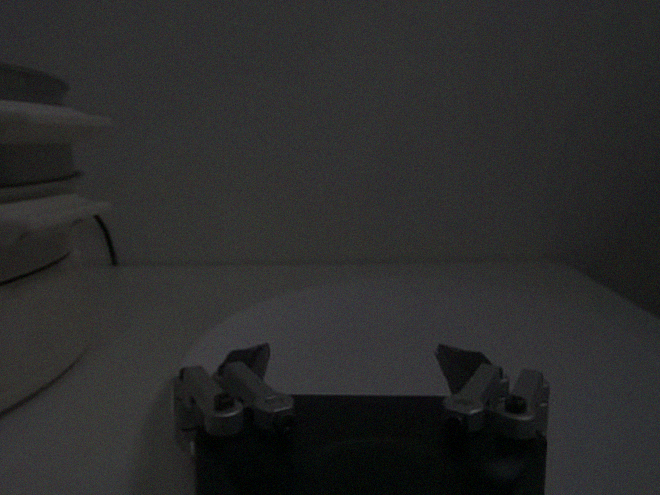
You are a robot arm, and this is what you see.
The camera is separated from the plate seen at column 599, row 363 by 31.2 cm.
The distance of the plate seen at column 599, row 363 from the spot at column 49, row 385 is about 40.6 cm.
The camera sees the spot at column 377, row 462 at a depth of 12.8 cm.
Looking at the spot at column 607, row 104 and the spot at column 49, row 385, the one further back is the spot at column 607, row 104.
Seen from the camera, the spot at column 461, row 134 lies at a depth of 57.5 cm.
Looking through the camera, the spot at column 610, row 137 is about 57.0 cm away.
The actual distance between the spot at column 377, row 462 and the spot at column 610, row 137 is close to 60.3 cm.
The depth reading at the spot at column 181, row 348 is 38.6 cm.
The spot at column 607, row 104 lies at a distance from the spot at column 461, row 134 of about 18.8 cm.
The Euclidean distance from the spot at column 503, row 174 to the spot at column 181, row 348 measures 45.5 cm.
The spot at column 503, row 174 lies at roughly 58.7 cm from the camera.
